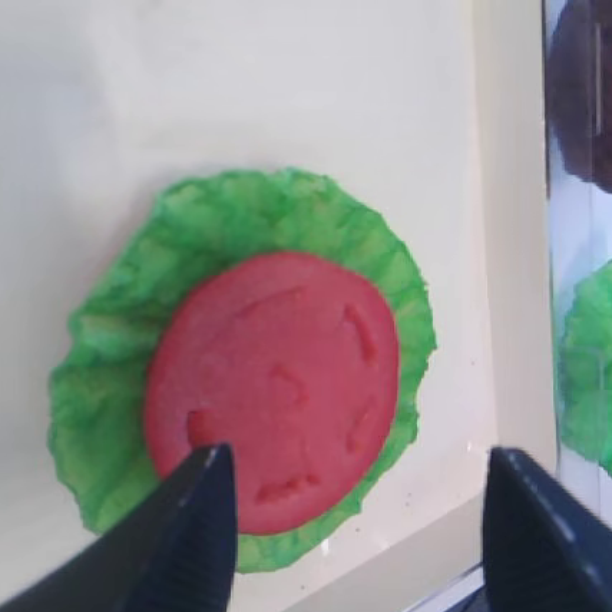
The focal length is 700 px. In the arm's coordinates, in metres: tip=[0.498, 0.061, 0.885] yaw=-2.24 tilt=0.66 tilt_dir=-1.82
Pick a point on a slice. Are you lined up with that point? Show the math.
Slice: pixel (274, 364)
Going straight down, the gripper lands at: (202, 399)
Offset right in the picture: about 0.021 m
Offset up in the picture: about 0.006 m
Picture right, in the arm's axes = (cos(yaw), sin(yaw)) = (cos(-2.24), sin(-2.24)) = (-0.620, -0.784)
Picture up, in the arm's axes = (-sin(yaw), cos(yaw)) = (0.784, -0.620)
Move = offset right * picture right + offset up * picture up = 0.021 * (-0.620, -0.784) + 0.006 * (0.784, -0.620) = (-0.008, -0.020) m
New position = tip + move = (0.498, 0.061) + (-0.008, -0.020) = (0.490, 0.041) m
Length of the move = sqrt((-0.008)^2 + (-0.020)^2) = 0.022 m
Lined up (within 0.02 m)? 0.022 >= 0.02, so no
